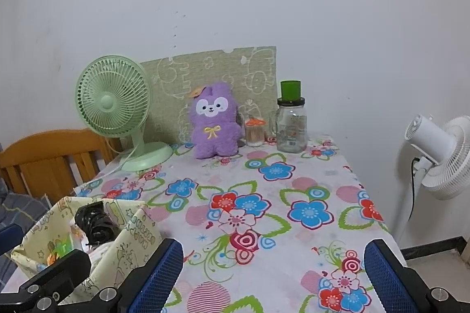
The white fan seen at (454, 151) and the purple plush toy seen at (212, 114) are 0.712 metres apart.
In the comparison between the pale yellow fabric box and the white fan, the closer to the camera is the pale yellow fabric box.
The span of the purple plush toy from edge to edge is 0.125 metres.
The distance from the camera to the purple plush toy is 0.647 metres.
